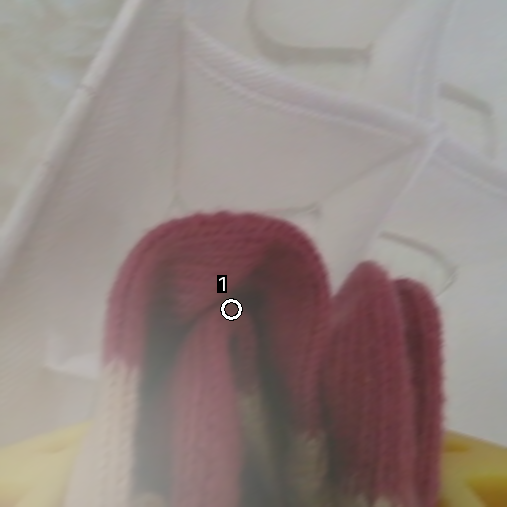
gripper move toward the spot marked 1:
Left 0.3 cm, up 3.1 cm and back 0.4 cm.
